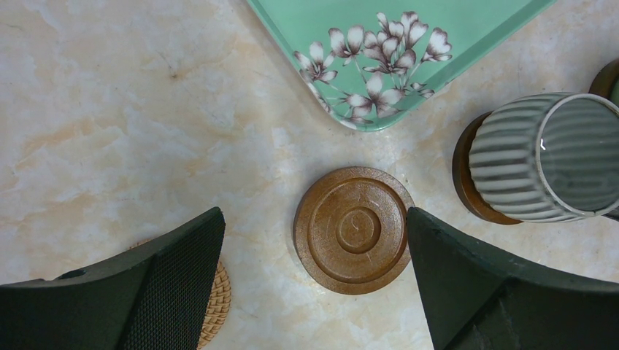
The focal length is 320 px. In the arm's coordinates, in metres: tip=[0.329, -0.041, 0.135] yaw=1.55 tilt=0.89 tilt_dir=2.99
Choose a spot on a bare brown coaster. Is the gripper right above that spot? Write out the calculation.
Bare brown coaster: pixel (355, 230)
Spot straight below the gripper: (292, 199)
Offset right in the image ≈ 0.054 m
Offset up in the image ≈ -0.026 m
Image right, in the arm's axes = (cos(yaw), sin(yaw)) = (cos(1.55), sin(1.55)) = (0.021, 1.000)
Image up, in the arm's axes = (-sin(yaw), cos(yaw)) = (-1.000, 0.021)
Move = offset right · image right + offset up · image up = 0.054 · (0.021, 1.000) + (-0.026) · (-1.000, 0.021) = (0.027, 0.053) m
New position = tip + move = (0.329, -0.041) + (0.027, 0.053) = (0.356, 0.012) m
Distance to move = √(0.027² + 0.053²) = 0.059 m
Lined up (within 0.02 m)? 0.059 ≥ 0.02, so no
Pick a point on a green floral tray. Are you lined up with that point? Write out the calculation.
Green floral tray: pixel (475, 30)
Spot straight below the gripper: (292, 199)
Offset right in the image ≈ 0.166 m
Offset up in the image ≈ 0.154 m
Image right, in the arm's axes = (cos(yaw), sin(yaw)) = (cos(1.55), sin(1.55)) = (0.021, 1.000)
Image up, in the arm's axes = (-sin(yaw), cos(yaw)) = (-1.000, 0.021)
Move = offset right · image right + offset up · image up = 0.166 · (0.021, 1.000) + 0.154 · (-1.000, 0.021) = (-0.151, 0.169) m
New position = tip + move = (0.329, -0.041) + (-0.151, 0.169) = (0.178, 0.128) m
Distance to move = √((-0.151)² + 0.169²) = 0.227 m
Lined up (within 0.02 m)? 0.227 ≥ 0.02, so no
